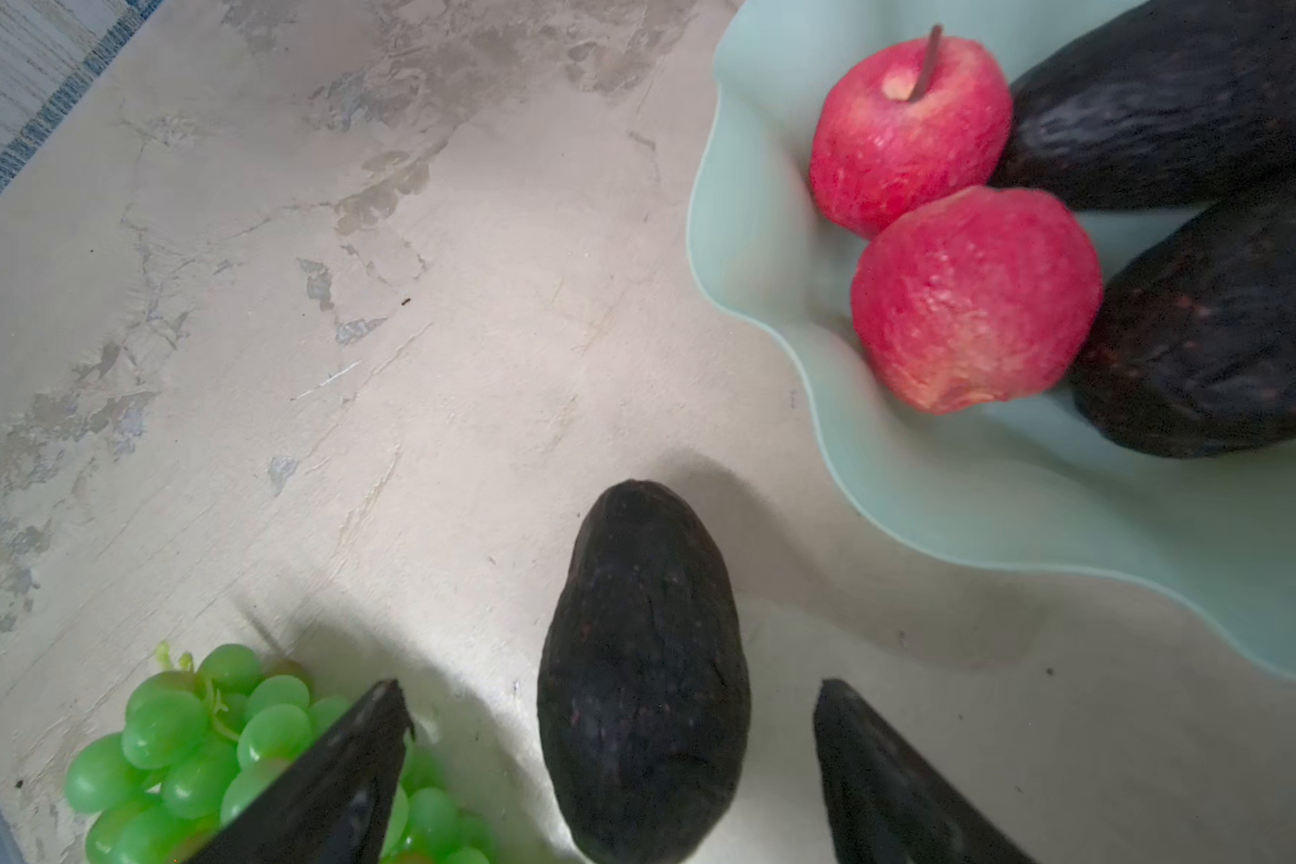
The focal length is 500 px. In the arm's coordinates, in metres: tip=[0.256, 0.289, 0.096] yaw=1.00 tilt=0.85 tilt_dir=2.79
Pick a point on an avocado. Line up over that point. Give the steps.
Avocado: pixel (645, 679)
Going straight down, the gripper lands at: (625, 702)
Offset right in the image ≈ 0.005 m
Offset up in the image ≈ 0.004 m
Image right, in the arm's axes = (cos(yaw), sin(yaw)) = (cos(1.00), sin(1.00)) = (0.540, 0.841)
Image up, in the arm's axes = (-sin(yaw), cos(yaw)) = (-0.841, 0.540)
Move = offset right · image right + offset up · image up = 0.005 · (0.540, 0.841) + 0.004 · (-0.841, 0.540) = (-0.001, 0.006) m
Target = tip + move = (0.256, 0.289) + (-0.001, 0.006) = (0.255, 0.295) m
Length of the move = √((-0.001)² + 0.006²) = 0.006 m
Lined up already (within 0.02 m)? 0.006 < 0.02, so yes
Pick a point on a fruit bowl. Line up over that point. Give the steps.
Fruit bowl: pixel (1026, 505)
Going straight down, the gripper lands at: (625, 702)
Offset right in the image ≈ 0.092 m
Offset up in the image ≈ 0.039 m
Image right, in the arm's axes = (cos(yaw), sin(yaw)) = (cos(1.00), sin(1.00)) = (0.540, 0.841)
Image up, in the arm's axes = (-sin(yaw), cos(yaw)) = (-0.841, 0.540)
Move = offset right · image right + offset up · image up = 0.092 · (0.540, 0.841) + 0.039 · (-0.841, 0.540) = (0.017, 0.098) m
Target = tip + move = (0.256, 0.289) + (0.017, 0.098) = (0.273, 0.387) m
Length of the move = √(0.017² + 0.098²) = 0.099 m
Lined up already (within 0.02 m)? 0.099 ≥ 0.02, so no
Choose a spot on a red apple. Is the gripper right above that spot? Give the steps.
Red apple: pixel (919, 111)
Going straight down, the gripper lands at: (625, 702)
Offset right in the image ≈ 0.086 m
Offset up in the image ≈ 0.141 m
Image right, in the arm's axes = (cos(yaw), sin(yaw)) = (cos(1.00), sin(1.00)) = (0.540, 0.841)
Image up, in the arm's axes = (-sin(yaw), cos(yaw)) = (-0.841, 0.540)
Move = offset right · image right + offset up · image up = 0.086 · (0.540, 0.841) + 0.141 · (-0.841, 0.540) = (-0.072, 0.148) m
Target = tip + move = (0.256, 0.289) + (-0.072, 0.148) = (0.184, 0.437) m
Length of the move = √((-0.072)² + 0.148²) = 0.165 m
Lined up (within 0.02 m)? 0.165 ≥ 0.02, so no
